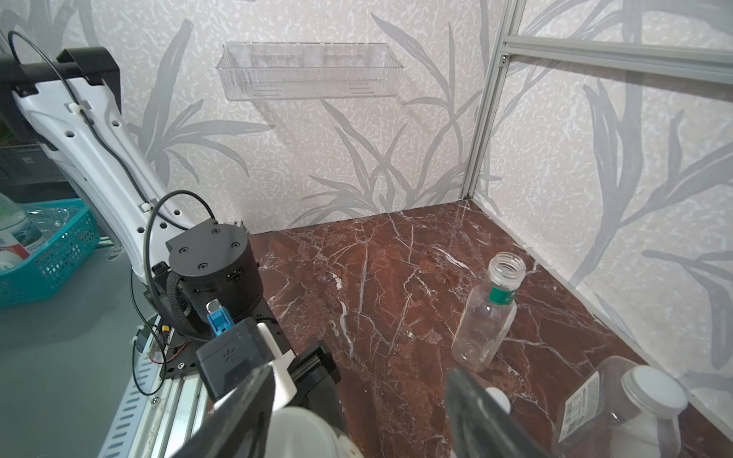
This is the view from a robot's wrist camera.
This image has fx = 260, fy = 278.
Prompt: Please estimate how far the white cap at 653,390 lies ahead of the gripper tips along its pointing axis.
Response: around 98 millimeters

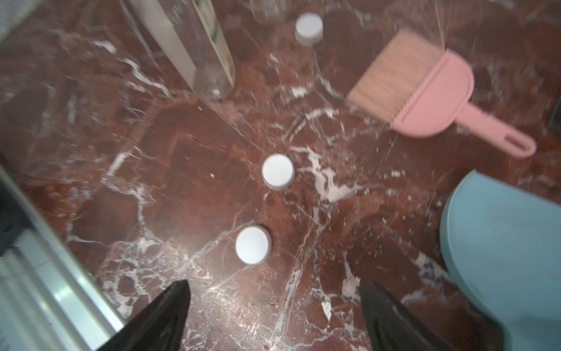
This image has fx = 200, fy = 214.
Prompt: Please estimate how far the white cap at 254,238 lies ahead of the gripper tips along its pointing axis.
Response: around 107 millimeters

